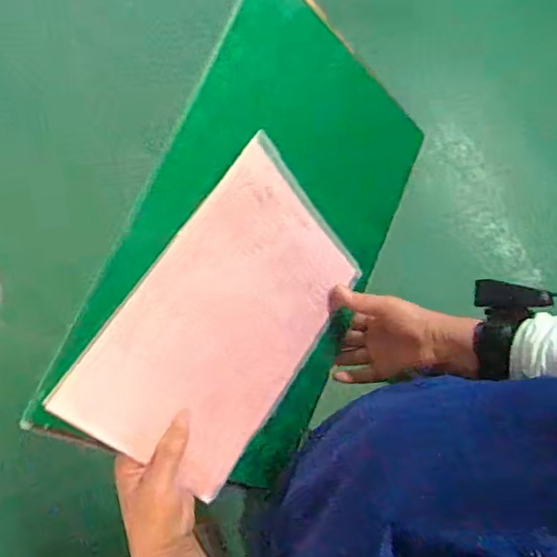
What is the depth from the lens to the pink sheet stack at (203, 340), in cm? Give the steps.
Opposite edges: (278, 151), (65, 422)
Real size parallel to the image plane ~ 34.0 cm
Size in the image = sqrt((278 - 65)**2 + (422 - 151)**2) = 345 px
Focal length ~ 580 px
Distance from the camera = focal length * real size / size in the image = 580 * 34.0 / 345 = 57.2 cm
